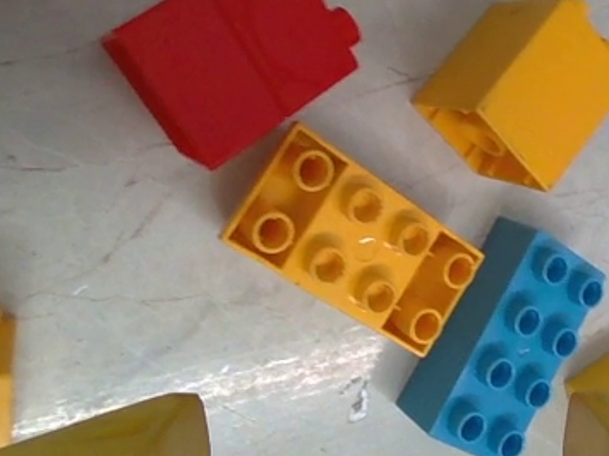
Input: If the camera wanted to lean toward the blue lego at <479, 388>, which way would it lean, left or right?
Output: Right
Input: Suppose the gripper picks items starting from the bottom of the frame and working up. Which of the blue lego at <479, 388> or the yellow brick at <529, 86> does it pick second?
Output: The yellow brick
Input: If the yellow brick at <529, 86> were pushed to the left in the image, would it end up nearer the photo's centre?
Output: Yes
